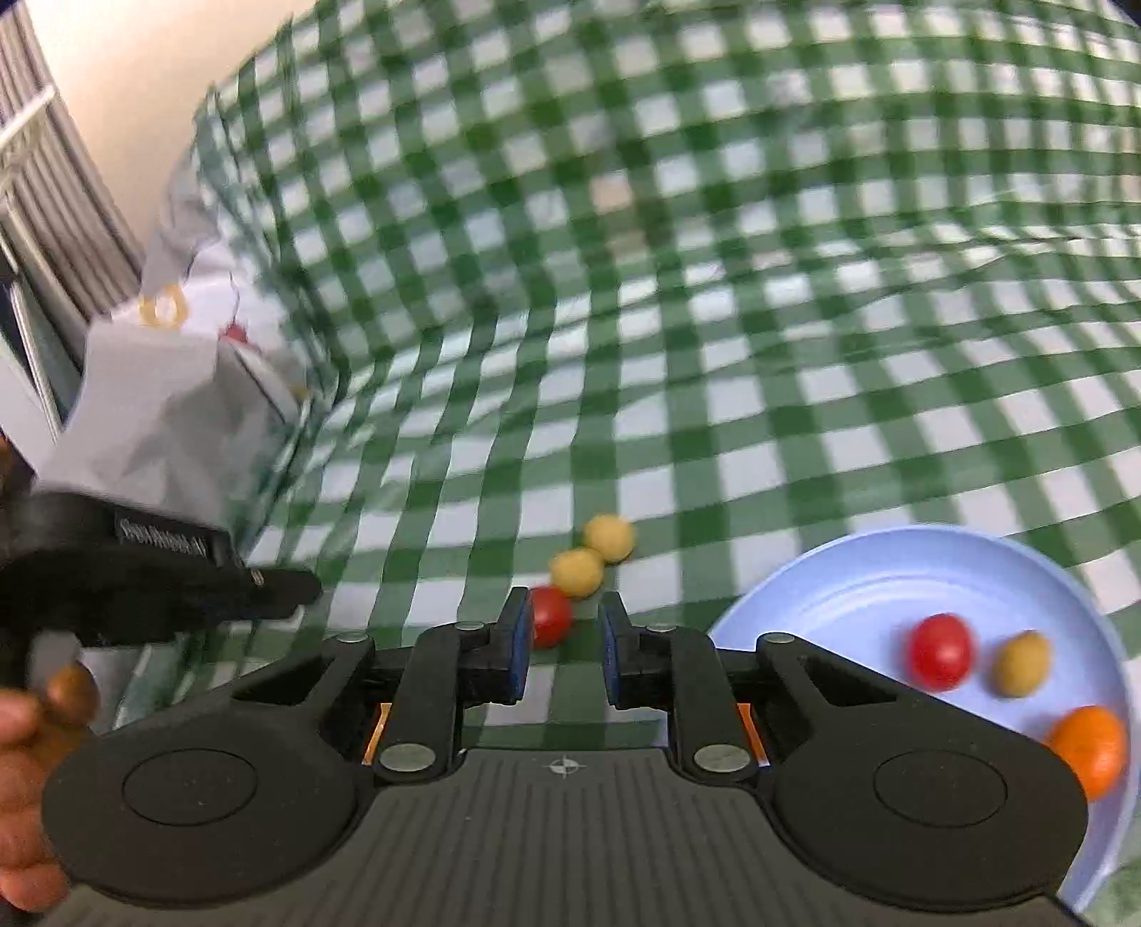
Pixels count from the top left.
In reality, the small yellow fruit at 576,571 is 27 mm wide.
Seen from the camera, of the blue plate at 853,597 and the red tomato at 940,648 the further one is the blue plate.
